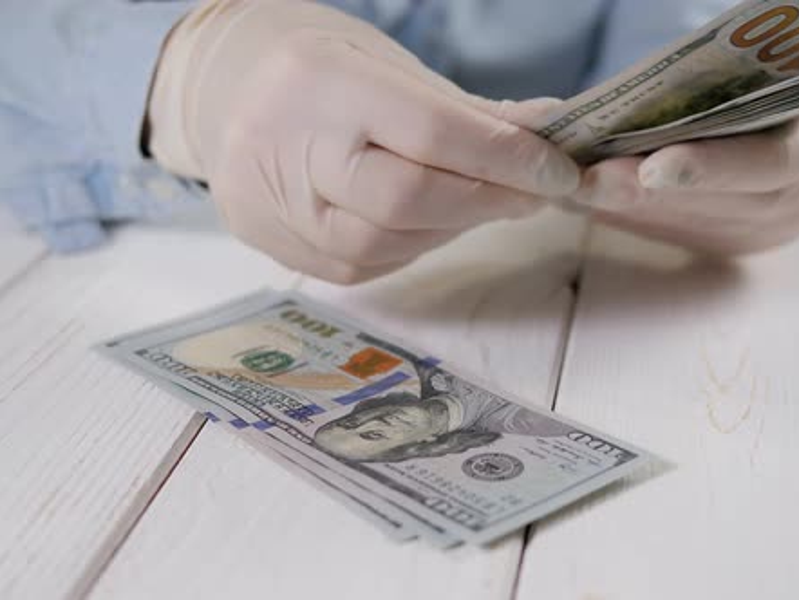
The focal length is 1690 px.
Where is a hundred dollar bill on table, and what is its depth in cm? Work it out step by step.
Pixel: (380, 418)
Endpoints: (109, 342), (597, 488)
Span in pixels = sqrt((597 - 109)^2 + (488 - 342)^2) = 509 px
Real span ≈ 14.2 cm
Distance from the camera = focal length * real span / span in pixels = 1690 * 14.2 / 509 = 47.1 cm
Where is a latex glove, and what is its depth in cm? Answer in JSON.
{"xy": [731, 185], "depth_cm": 52.1}
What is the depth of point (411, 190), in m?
0.496
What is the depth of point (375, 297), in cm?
56.2
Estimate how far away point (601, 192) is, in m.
0.515
